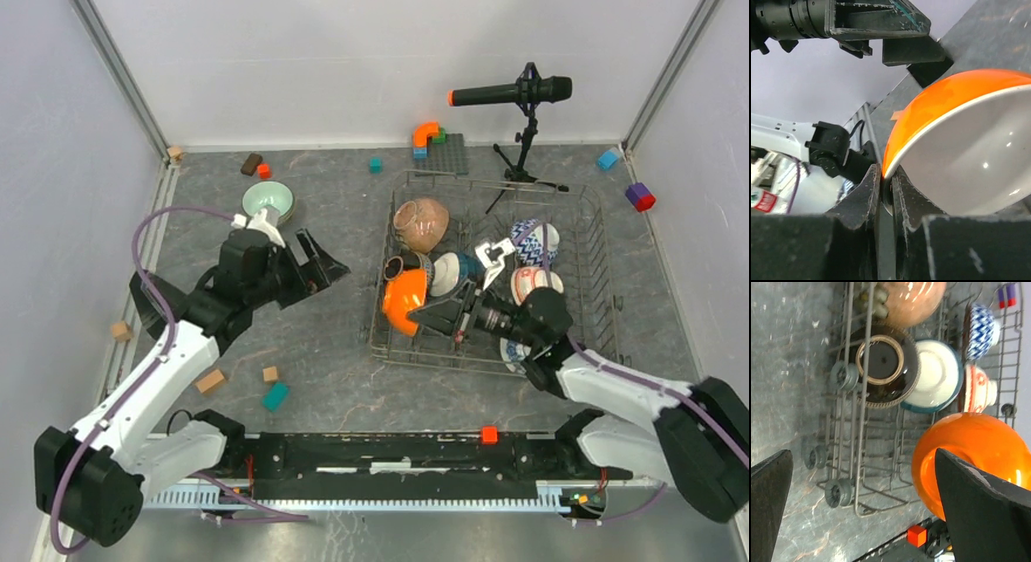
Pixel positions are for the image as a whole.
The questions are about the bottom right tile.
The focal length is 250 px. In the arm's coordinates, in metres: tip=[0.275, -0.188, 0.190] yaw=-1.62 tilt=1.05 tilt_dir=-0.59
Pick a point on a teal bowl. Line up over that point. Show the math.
Teal bowl: at (935, 376)
Going straight down, the gripper lands at: (758, 435)
Offset right in the image ≈ 0.200 m
Offset up in the image ≈ 0.072 m
Image right, in the arm's axes = (cos(yaw), sin(yaw)) = (cos(-1.62), sin(-1.62)) = (-0.049, -0.999)
Image up, in the arm's axes = (-sin(yaw), cos(yaw)) = (0.999, -0.049)
Move = offset right × image right + offset up × image up = 0.200 × (-0.049, -0.999) + 0.072 × (0.999, -0.049) = (0.062, -0.203) m
New position = tip + move = (0.275, -0.188) + (0.062, -0.203) = (0.337, -0.391) m
Distance to move = √(0.062² + (-0.203)²) = 0.212 m
Lined up before moving (within 0.02 m)? 0.212 ≥ 0.02, so no
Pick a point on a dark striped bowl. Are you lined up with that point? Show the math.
Dark striped bowl: at (884, 363)
Going straight down, the gripper lands at: (758, 435)
Offset right in the image ≈ 0.107 m
Offset up in the image ≈ 0.077 m
Image right, in the arm's axes = (cos(yaw), sin(yaw)) = (cos(-1.62), sin(-1.62)) = (-0.049, -0.999)
Image up, in the arm's axes = (-sin(yaw), cos(yaw)) = (0.999, -0.049)
Move = offset right × image right + offset up × image up = 0.107 × (-0.049, -0.999) + 0.077 × (0.999, -0.049) = (0.072, -0.111) m
New position = tip + move = (0.275, -0.188) + (0.072, -0.111) = (0.347, -0.299) m
Distance to move = √(0.072² + (-0.111)²) = 0.132 m
Lined up (within 0.02 m)? 0.132 ≥ 0.02, so no
